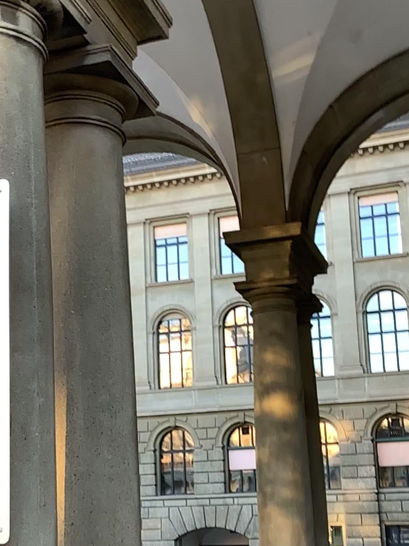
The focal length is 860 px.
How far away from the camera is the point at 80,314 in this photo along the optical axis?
3.08 m

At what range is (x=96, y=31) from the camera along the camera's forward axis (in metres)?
3.11

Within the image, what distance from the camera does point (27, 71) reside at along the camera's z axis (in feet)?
8.82

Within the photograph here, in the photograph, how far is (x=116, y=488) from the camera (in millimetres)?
2976

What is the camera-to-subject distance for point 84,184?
3.21 m

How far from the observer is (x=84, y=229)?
317 centimetres
